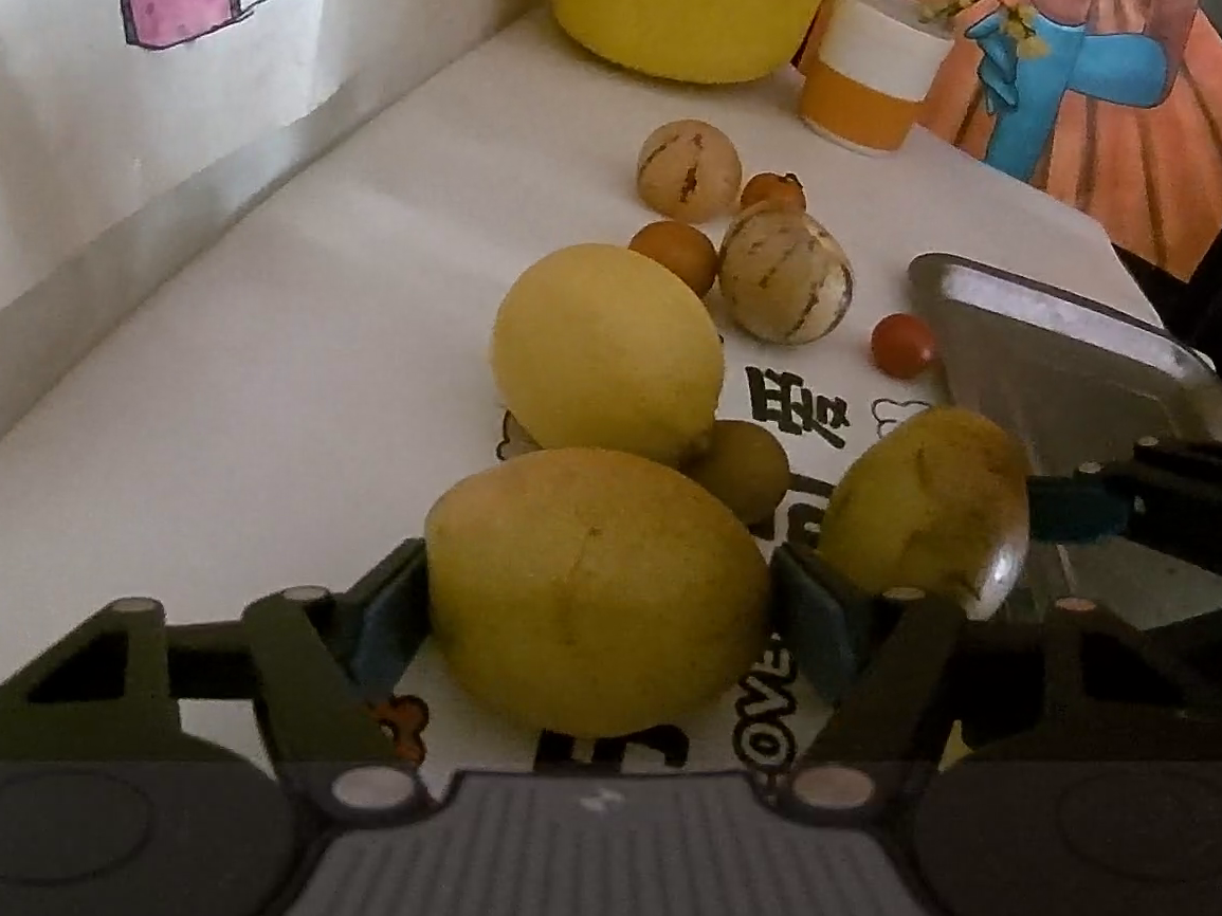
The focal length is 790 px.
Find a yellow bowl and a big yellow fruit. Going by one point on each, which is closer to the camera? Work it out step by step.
Yellow bowl: at (658, 11), depth ≈ 40.8 cm
Big yellow fruit: at (599, 598), depth ≈ 11.6 cm
Comparison: 11.6 < 40.8
Closer to the camera: big yellow fruit
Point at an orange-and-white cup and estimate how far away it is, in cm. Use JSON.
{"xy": [881, 53], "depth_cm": 43.0}
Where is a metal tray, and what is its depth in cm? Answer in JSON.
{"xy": [1075, 378], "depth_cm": 32.1}
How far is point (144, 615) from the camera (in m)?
0.090
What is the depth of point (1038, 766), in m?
0.056
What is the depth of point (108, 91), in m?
0.150
